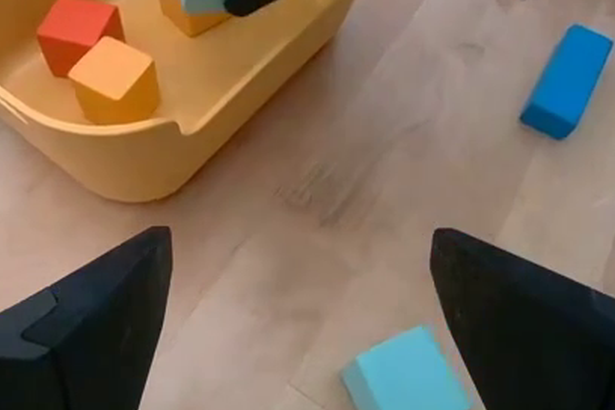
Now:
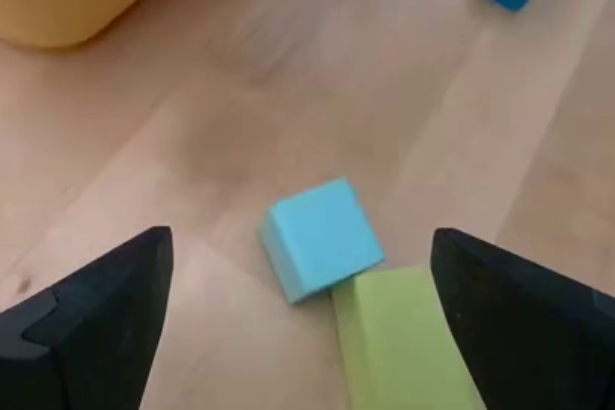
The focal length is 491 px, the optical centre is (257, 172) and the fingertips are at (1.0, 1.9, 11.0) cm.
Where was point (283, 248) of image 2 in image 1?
[370, 398]
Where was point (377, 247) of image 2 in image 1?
[462, 397]
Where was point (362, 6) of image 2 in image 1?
[416, 143]
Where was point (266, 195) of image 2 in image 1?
[344, 334]
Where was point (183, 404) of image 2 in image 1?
out of view
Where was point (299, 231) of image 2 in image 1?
[384, 379]
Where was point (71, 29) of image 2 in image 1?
[160, 188]
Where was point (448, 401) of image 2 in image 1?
out of view
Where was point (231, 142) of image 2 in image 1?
[308, 283]
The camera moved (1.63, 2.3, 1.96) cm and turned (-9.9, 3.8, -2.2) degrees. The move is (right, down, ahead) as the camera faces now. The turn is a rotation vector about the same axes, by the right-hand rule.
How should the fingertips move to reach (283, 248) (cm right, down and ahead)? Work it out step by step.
In image 1: (370, 398)
Lens distortion: small
Without the rotation = (370, 398) rotated by (9.9, -3.8, 2.2) degrees = (324, 303)
Shift in y = 303 - 248 = 55 px
Pixels from centre = 303 - 172 = 131 px
Depth = (focal length * move down - pixels from centre * move ahead) / shift = (491 * 2.3 - 131 * 1.96) / 55 = (1129.3 - 256.76) / 55 = 872.54 / 55 = 15.9 cm
Right of the camera = (x - centre x) * depth / focal length = (283 - 257) * 15.9 / 491 = 0.8 cm
Down from the camera = (y - centre y) * depth / focal length = (248 - 172) * 15.9 / 491 = 2.5 cm
Offset = (right, down, depth) - fingertips = (0.8, 2.5, 15.9) - (1.0, 1.9, 11.0) = (-0.2, 0.6, 4.9) cm
Would the fingertips close on that exact spot? no
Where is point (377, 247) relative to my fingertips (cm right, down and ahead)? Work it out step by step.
In image 1: (462, 397)
Lens distortion: small
Without the rotation = (462, 397) rotated by (9.9, -3.8, 2.2) degrees = (407, 303)
Shift in y = 303 - 247 = 56 px
Pixels from centre = 303 - 172 = 131 px
Depth = (focal length * move down - pixels from centre * move ahead) / shift = (491 * 2.3 - 131 * 1.96) / 56 = (1129.3 - 256.76) / 56 = 872.54 / 56 = 15.6 cm
Right of the camera = (x - centre x) * depth / focal length = (377 - 257) * 15.6 / 491 = 3.8 cm
Down from the camera = (y - centre y) * depth / focal length = (247 - 172) * 15.6 / 491 = 2.4 cm
Offset = (right, down, depth) - fingertips = (3.8, 2.4, 15.6) - (1.0, 1.9, 11.0) = (2.8, 0.5, 4.6) cm
Would the fingertips close on that exact spot? no
